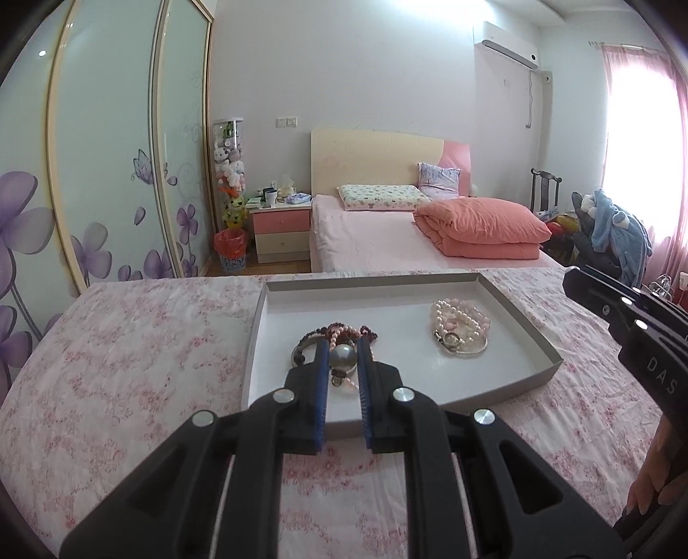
[request] Estimate depth: the grey tray at column 530, row 330.
A: 56 cm
B: 13 cm
C: 6 cm
D: 27 cm
[reply] D
[request] The pink floral cloth at column 129, row 344 or the orange quilt at column 477, row 228: which one is farther away from the camera?
A: the pink floral cloth
B: the orange quilt
[reply] B
[request] Order the pearl earring at column 343, row 358 and pixel column 398, row 191 by distance to the camera: which is closest?
A: the pearl earring at column 343, row 358
B: pixel column 398, row 191
[reply] A
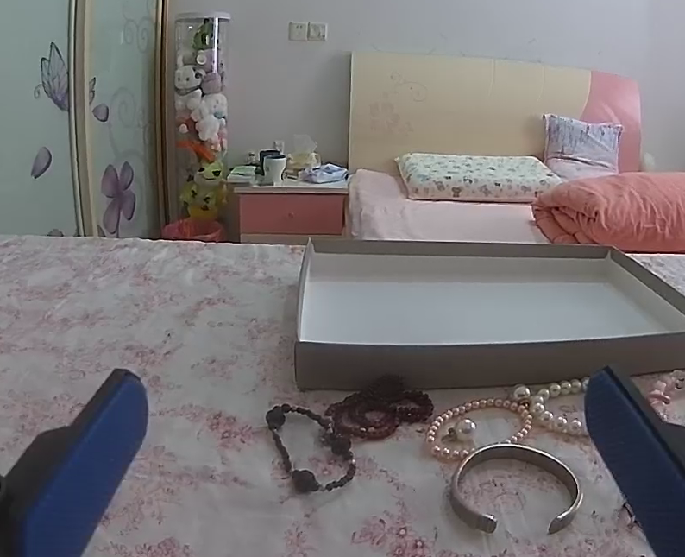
[request] Estimate depth: the bed at column 543, row 200.
A: 170 cm
B: 284 cm
C: 475 cm
[reply] A
[request] Pixel column 231, row 54 or the silver cuff at column 514, row 485: which one is farther away from the camera?
A: pixel column 231, row 54
B: the silver cuff at column 514, row 485
[reply] A
[request] Order the empty grey tray at column 507, row 355 and pixel column 6, row 14 by distance to the camera: which is closest?
A: pixel column 6, row 14
B: the empty grey tray at column 507, row 355
[reply] B
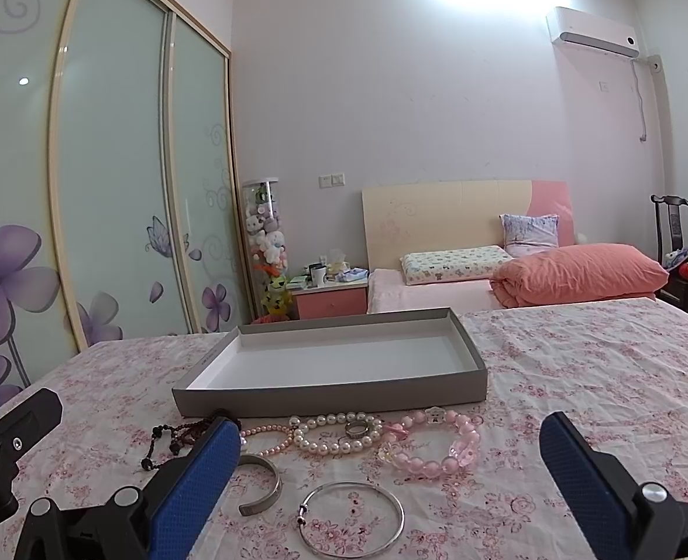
[request] Estimate depth: the empty grey tray at column 332, row 394.
A: 32 cm
B: 49 cm
[reply] A
[request] The silver cuff at column 266, row 481 or pixel column 217, row 173: which one is farther away from the camera?
A: the silver cuff at column 266, row 481
B: pixel column 217, row 173
[reply] B
[request] Order pixel column 274, row 231 and pixel column 609, row 260 by distance to the camera: which is closest?
A: pixel column 274, row 231
B: pixel column 609, row 260
[reply] B
